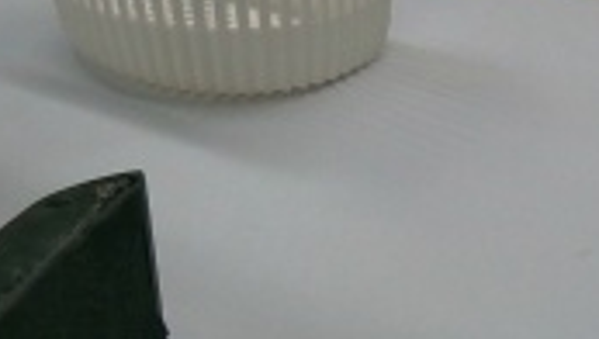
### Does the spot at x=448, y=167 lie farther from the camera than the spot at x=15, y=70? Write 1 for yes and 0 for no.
0

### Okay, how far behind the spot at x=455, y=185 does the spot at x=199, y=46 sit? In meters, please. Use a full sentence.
Relative to the camera, the spot at x=199, y=46 is deeper than the spot at x=455, y=185 by 0.041 m.

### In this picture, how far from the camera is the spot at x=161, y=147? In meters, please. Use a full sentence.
The distance between the lens and the spot at x=161, y=147 is 0.277 m.

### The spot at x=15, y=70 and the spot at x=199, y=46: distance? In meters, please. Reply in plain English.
Straight-line distance, the spot at x=15, y=70 to the spot at x=199, y=46: 0.090 m.

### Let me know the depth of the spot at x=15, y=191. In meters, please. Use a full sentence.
The distance between the lens and the spot at x=15, y=191 is 0.258 m.

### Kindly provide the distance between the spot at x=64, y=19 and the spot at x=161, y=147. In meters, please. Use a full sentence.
The spot at x=161, y=147 lies at a distance from the spot at x=64, y=19 of about 0.084 m.

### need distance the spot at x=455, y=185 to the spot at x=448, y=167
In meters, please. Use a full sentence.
Measured in 3D, the distance from the spot at x=455, y=185 to the spot at x=448, y=167 is 0.010 m.

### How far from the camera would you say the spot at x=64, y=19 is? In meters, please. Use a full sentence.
Along the camera's viewing axis, the spot at x=64, y=19 is 0.323 m out.

